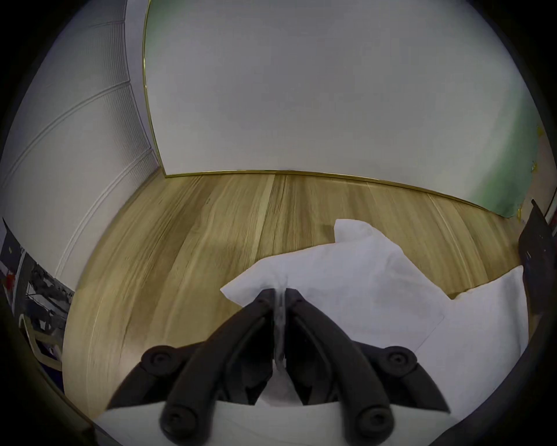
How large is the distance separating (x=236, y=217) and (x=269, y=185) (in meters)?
0.07

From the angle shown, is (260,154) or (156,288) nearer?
(156,288)

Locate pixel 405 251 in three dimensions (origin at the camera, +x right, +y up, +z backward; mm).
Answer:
(141, -30, -148)

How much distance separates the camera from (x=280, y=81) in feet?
0.51

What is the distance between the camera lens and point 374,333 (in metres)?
0.10

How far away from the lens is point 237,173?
0.25 metres

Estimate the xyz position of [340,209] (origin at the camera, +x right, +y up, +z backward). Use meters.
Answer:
(0.074, 0.018, -0.191)

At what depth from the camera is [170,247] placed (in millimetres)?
158

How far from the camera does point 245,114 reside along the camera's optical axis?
182mm

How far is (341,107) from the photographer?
184 mm

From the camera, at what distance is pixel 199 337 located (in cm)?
10.1

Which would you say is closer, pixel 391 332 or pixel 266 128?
pixel 391 332

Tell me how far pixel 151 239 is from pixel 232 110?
0.634ft

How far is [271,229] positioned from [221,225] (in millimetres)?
56

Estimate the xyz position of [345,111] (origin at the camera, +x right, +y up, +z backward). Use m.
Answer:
(0.095, 0.159, -0.186)

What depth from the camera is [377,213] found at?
7.31 inches

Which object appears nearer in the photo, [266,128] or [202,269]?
[202,269]

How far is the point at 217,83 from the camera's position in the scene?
148mm

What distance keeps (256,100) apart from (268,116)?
2.7 centimetres

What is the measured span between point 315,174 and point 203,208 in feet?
0.55

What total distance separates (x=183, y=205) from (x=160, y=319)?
148mm
